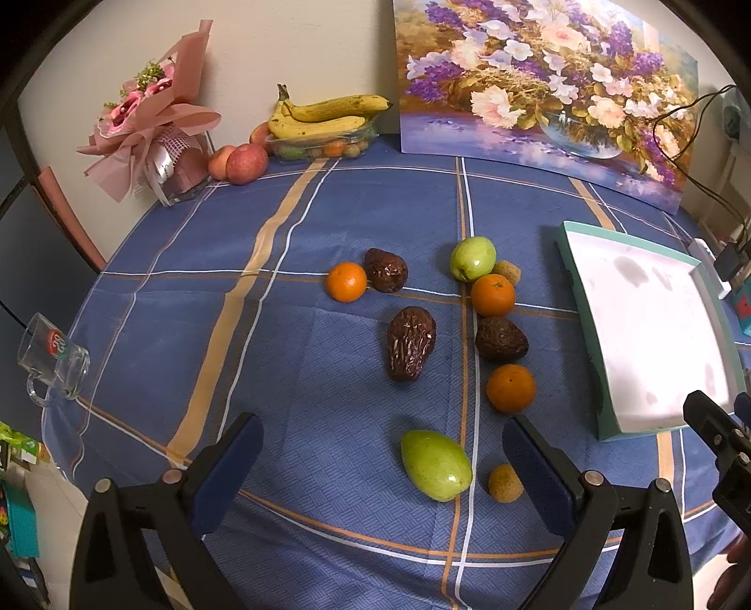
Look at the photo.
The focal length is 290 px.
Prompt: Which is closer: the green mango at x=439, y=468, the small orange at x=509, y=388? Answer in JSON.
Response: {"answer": "green mango"}

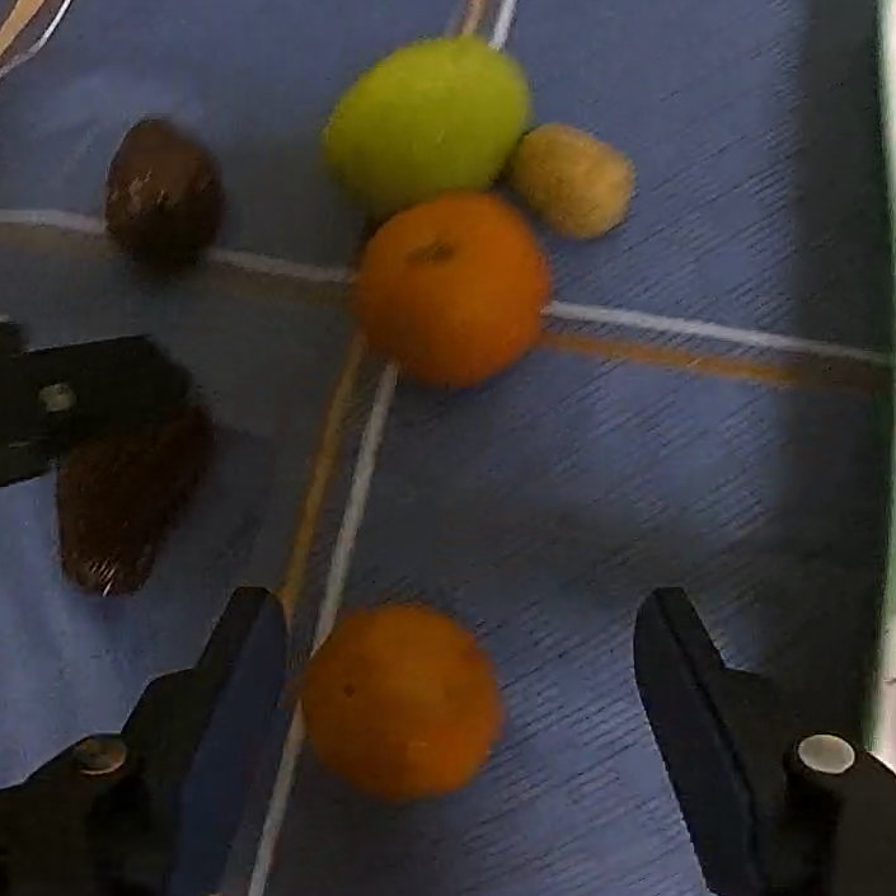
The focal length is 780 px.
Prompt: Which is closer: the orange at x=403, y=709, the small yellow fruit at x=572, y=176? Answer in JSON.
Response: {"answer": "orange"}

